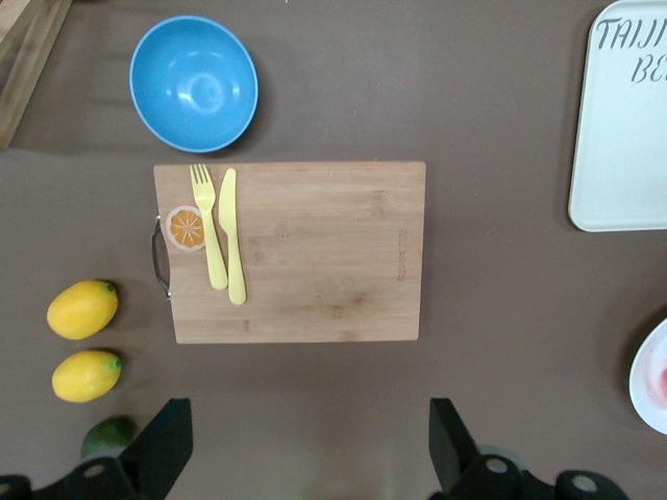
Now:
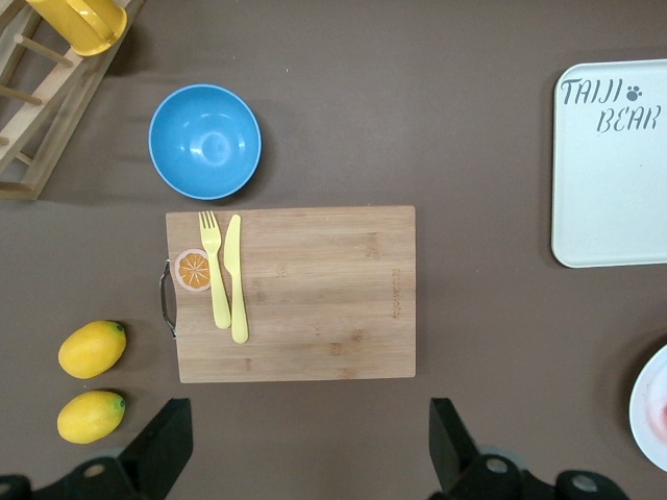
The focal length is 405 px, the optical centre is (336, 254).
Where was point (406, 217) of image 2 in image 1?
[416, 174]
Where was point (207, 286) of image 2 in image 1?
[202, 246]
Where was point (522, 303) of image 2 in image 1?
[532, 267]
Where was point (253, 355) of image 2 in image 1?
[252, 317]
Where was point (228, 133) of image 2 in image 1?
[220, 76]
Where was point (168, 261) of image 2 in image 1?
[158, 219]
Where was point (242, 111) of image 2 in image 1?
[236, 50]
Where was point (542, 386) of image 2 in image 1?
[545, 350]
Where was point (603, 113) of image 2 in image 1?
[641, 59]
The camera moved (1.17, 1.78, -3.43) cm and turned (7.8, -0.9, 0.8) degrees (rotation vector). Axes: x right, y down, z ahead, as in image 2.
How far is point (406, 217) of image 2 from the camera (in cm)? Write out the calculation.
Same point in image 1: (416, 174)
Lens distortion: small
With the camera's turn undone = (416, 174) rotated by (-7.8, 0.9, -0.8) degrees = (420, 229)
Parallax in x = 420 − 406 = 14 px
Pixels from centre = 420 − 336 = 84 px
Depth = (focal length × move right − pixels from centre × move ahead) ÷ parallax = (405 × 1.17 − 84 × (-3.43)) ÷ 14 = (473.85 − (-288.12)) ÷ 14 = 761.97 ÷ 14 = 54.4 cm
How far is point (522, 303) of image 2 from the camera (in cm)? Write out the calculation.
Same point in image 1: (532, 267)
Lens distortion: small
With the camera's turn undone = (532, 267) rotated by (-7.8, 0.9, -0.8) degrees = (543, 320)
Parallax in x = 543 − 522 = 21 px
Pixels from centre = 543 − 336 = 207 px
Depth = (focal length × move right − pixels from centre × move ahead) ÷ parallax = (405 × 1.17 − 207 × (-3.43)) ÷ 21 = (473.85 − (-710.01)) ÷ 21 = 1183.86 ÷ 21 = 56.4 cm
